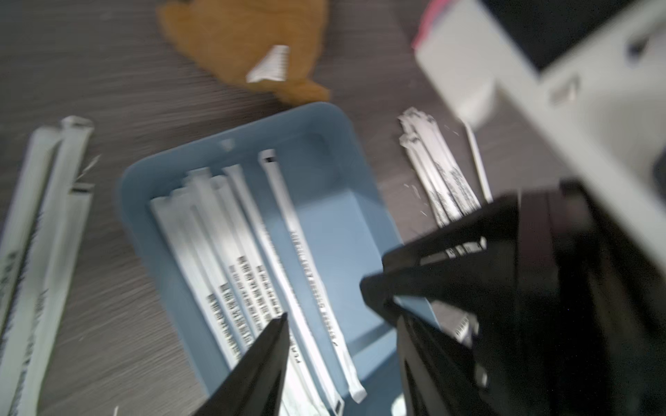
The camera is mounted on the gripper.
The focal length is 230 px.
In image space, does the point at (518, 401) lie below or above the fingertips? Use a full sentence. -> The point at (518, 401) appears below the fingertips in the image.
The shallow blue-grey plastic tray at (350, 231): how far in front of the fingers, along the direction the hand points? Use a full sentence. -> The remaining forward travel before the fingers are even with the shallow blue-grey plastic tray at (350, 231) is 144 mm.
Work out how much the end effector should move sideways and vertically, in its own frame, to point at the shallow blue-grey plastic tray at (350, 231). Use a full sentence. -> The gripper should go 13 mm to the right and 50 mm down.
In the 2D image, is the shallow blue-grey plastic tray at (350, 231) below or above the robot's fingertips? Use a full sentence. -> The shallow blue-grey plastic tray at (350, 231) appears above the robot's fingertips in the 2D image.
